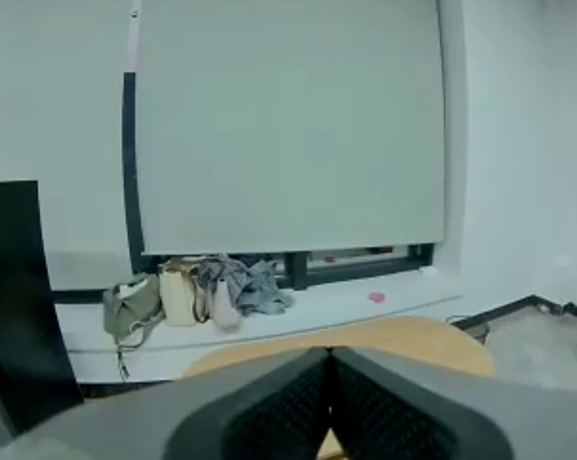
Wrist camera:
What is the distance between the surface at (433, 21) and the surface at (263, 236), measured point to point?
Estimated: 163 centimetres.
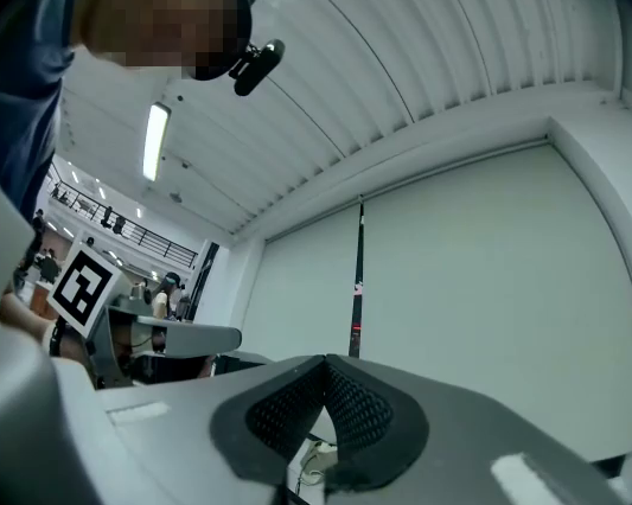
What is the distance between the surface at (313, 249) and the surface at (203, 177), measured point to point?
Estimated: 178 centimetres.
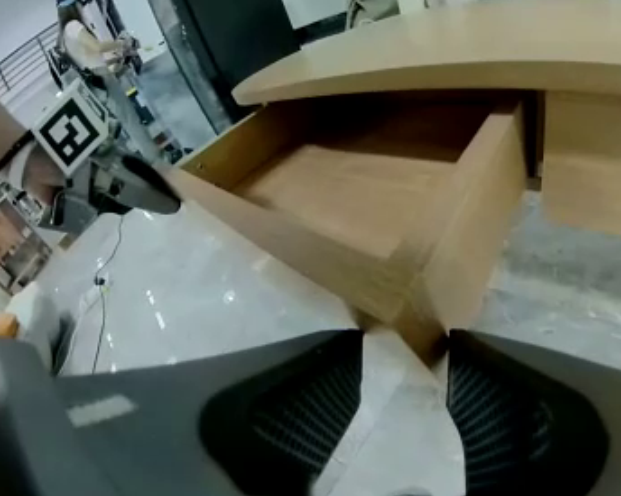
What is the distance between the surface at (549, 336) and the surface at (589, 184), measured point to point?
Estimated: 35 centimetres.
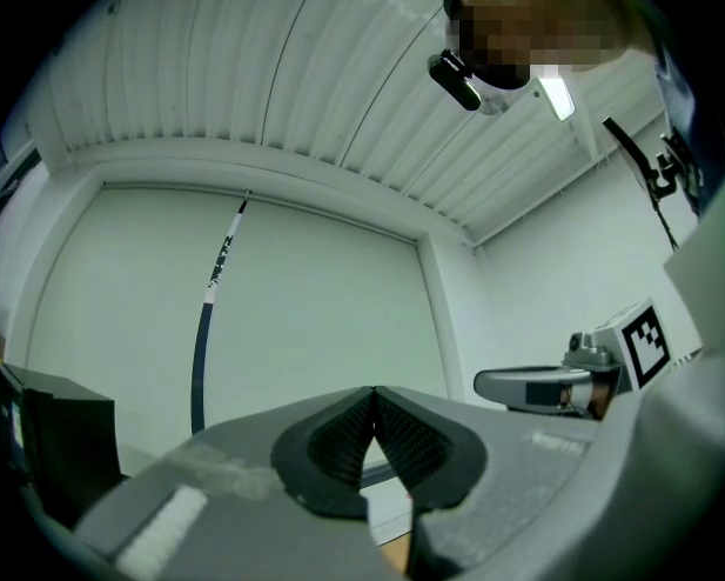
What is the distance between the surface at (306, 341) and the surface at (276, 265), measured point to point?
Estimated: 56 centimetres.
